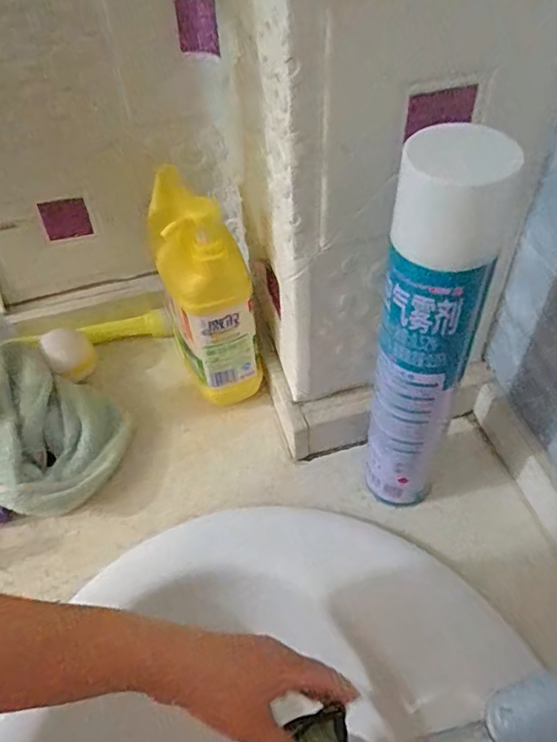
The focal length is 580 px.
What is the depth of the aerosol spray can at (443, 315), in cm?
42.7
